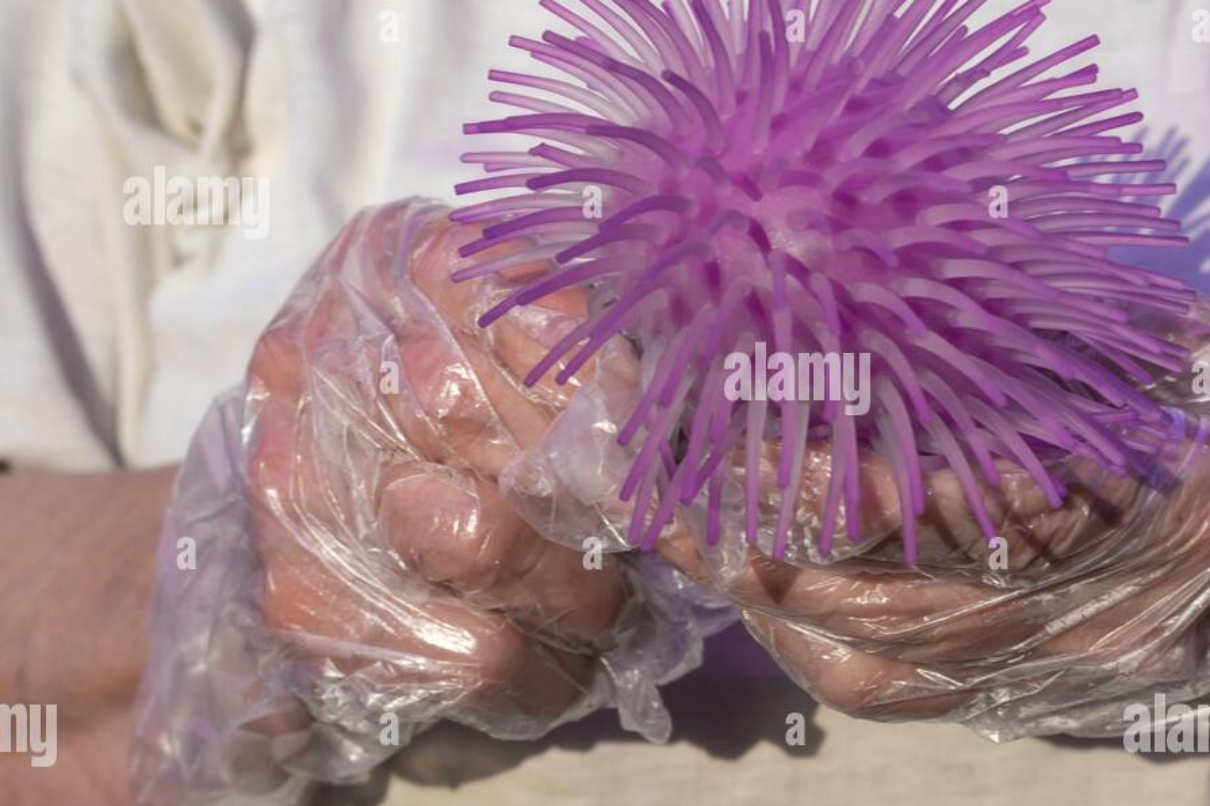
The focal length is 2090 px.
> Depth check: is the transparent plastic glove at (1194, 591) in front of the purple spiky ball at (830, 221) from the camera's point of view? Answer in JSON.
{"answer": false}
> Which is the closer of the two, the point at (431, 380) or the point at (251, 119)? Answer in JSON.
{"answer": "point at (431, 380)"}
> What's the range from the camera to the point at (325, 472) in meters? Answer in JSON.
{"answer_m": 0.403}
